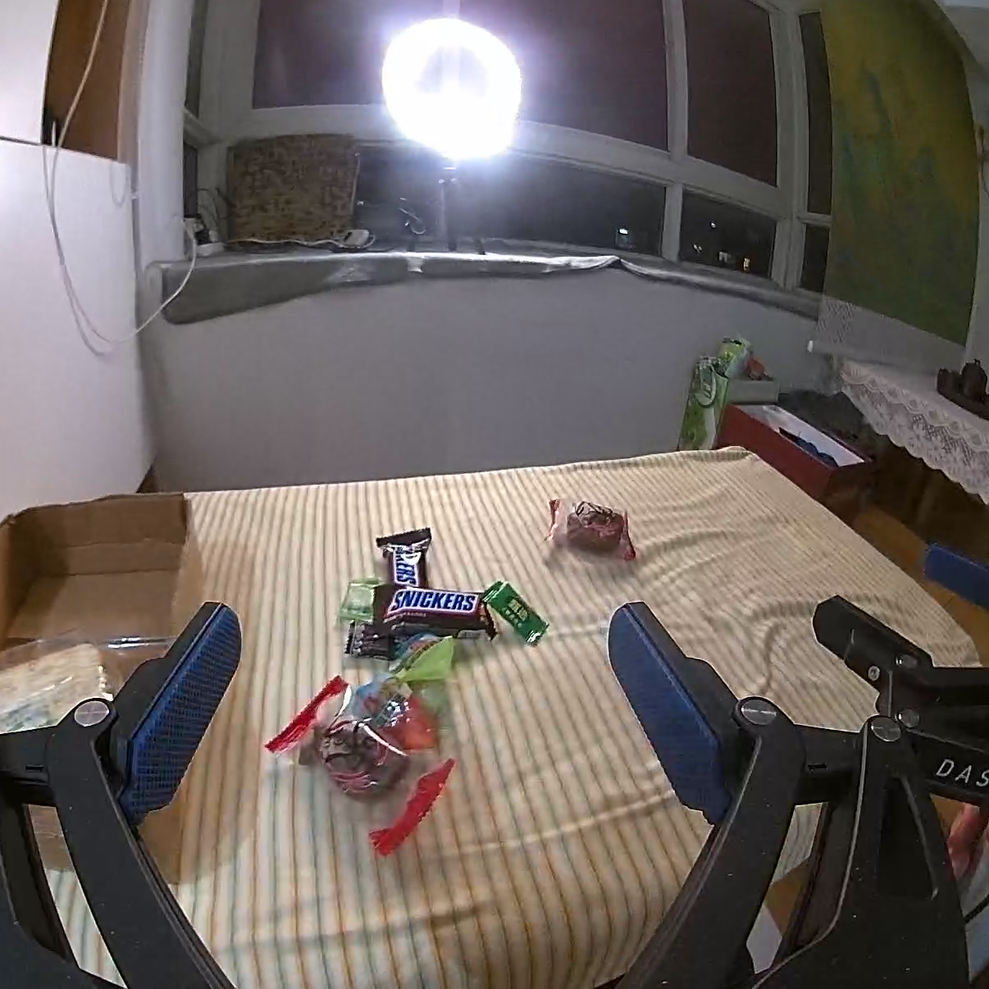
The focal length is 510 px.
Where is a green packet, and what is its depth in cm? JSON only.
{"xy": [499, 594], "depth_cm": 31.7}
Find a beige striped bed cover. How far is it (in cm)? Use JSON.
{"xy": [554, 849], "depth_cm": 17.5}
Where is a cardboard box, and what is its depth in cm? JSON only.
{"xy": [103, 568], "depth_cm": 33.0}
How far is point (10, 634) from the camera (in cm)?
25.3
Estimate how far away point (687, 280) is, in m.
0.88
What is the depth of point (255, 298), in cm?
75.0
